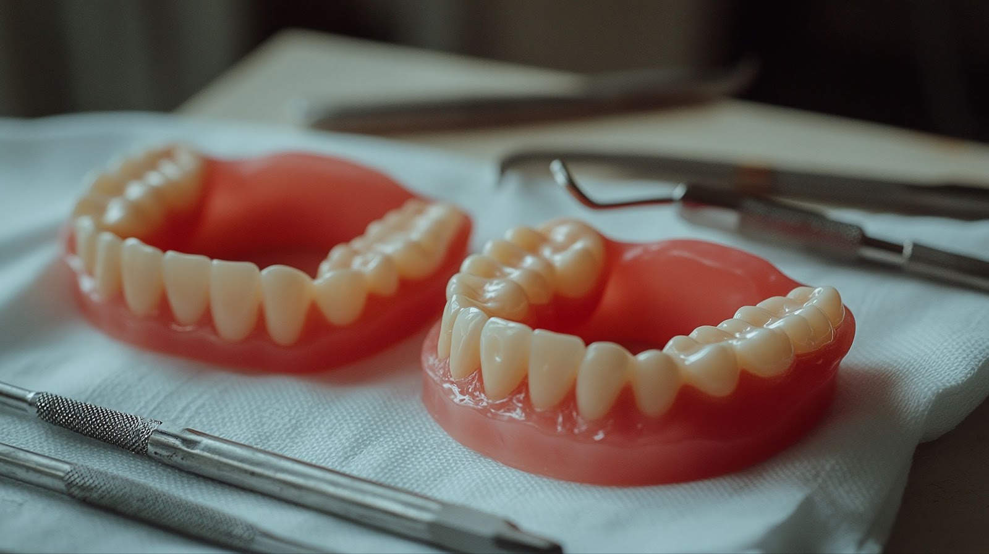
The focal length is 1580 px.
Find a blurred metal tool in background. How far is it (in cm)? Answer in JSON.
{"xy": [536, 105], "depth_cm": 48.8}
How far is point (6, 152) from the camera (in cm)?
43.3
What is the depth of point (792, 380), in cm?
30.3
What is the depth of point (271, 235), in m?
0.383
